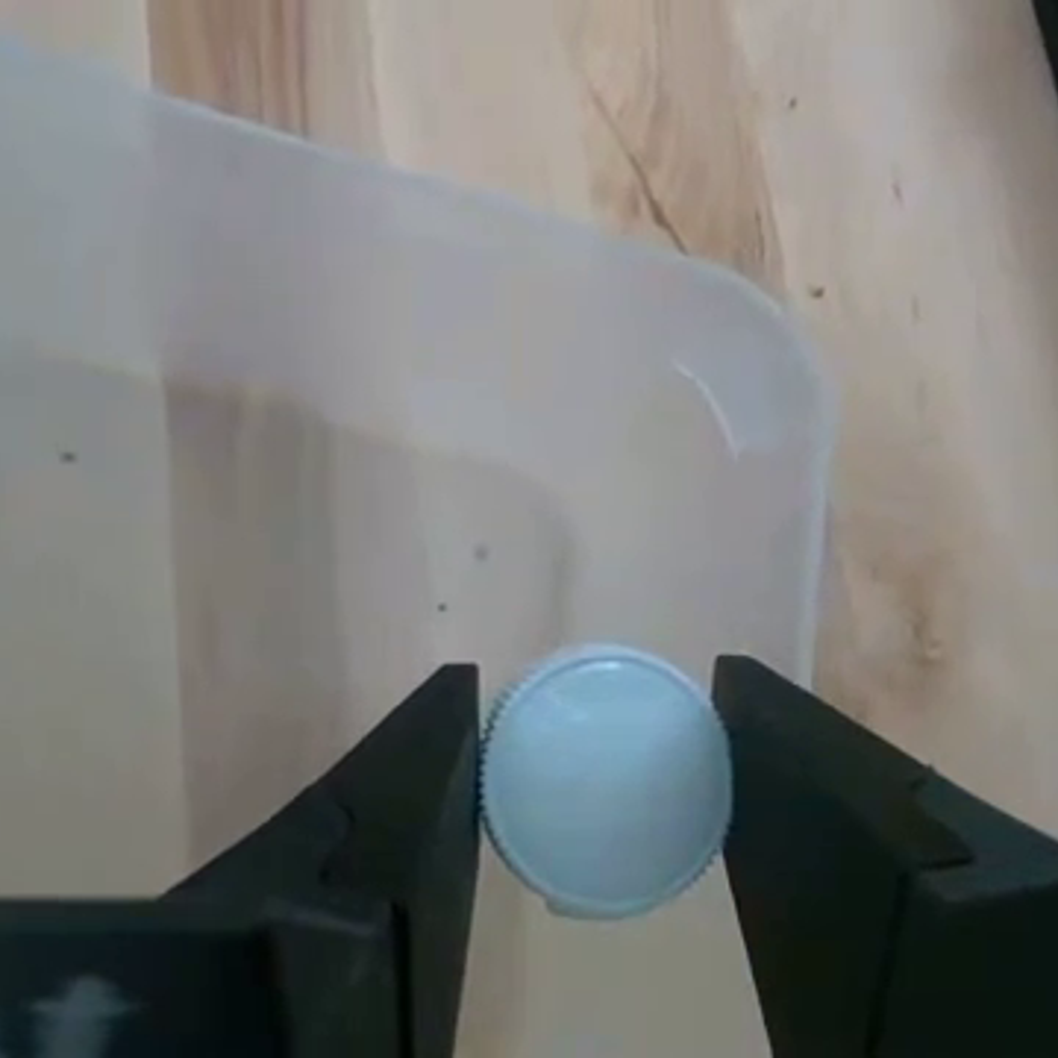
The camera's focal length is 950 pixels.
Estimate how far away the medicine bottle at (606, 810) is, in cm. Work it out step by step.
True size: about 2.5 cm
Opposite edges: (606, 645), (606, 918)
Size in pixels = 918 - 645 = 273 px
Distance = focal length * true size / size in pixels = 950 * 2.5 / 273 = 8.7 cm
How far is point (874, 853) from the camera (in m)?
0.06
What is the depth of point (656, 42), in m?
0.22
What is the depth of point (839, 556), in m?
0.20
